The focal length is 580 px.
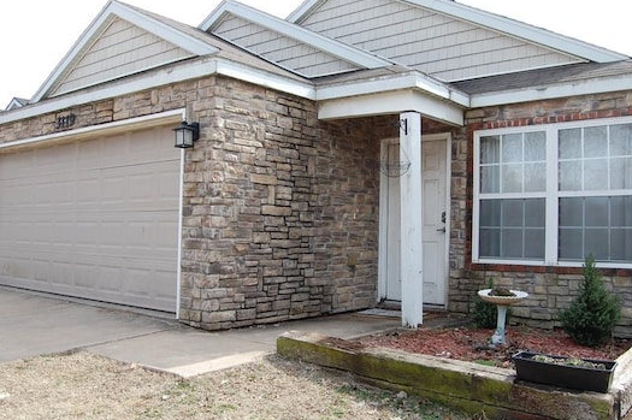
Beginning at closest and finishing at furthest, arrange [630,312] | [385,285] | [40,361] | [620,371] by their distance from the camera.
[620,371]
[40,361]
[630,312]
[385,285]

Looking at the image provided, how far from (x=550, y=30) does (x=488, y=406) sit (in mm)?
5945

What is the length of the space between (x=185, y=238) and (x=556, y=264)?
4.19m

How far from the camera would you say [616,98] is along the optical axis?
6308 millimetres

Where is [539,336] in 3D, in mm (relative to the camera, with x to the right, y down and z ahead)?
(2399, 1354, 6160)

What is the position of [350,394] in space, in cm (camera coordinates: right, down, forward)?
(25, 132, 417)

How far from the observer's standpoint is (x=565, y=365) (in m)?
3.41

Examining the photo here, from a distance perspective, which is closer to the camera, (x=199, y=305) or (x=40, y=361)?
(x=40, y=361)

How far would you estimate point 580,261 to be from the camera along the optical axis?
21.2 ft

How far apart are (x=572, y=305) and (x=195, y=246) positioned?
400cm

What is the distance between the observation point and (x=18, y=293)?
9.03m

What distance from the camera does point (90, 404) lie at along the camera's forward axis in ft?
12.8

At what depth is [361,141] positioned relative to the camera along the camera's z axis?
8.05 m

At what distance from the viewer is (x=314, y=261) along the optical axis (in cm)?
733

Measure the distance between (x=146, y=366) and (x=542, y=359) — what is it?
9.74 feet

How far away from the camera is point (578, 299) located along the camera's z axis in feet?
19.3

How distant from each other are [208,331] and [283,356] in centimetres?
141

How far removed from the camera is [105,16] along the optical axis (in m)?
9.11

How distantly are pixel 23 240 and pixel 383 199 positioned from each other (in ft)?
18.9

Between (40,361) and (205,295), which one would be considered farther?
(205,295)

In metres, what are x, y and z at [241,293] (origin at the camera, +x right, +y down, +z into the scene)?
(-0.81, 0.91, 6.39)

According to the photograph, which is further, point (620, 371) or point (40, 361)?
point (40, 361)

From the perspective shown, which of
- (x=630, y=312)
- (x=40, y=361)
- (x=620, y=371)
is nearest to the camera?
(x=620, y=371)
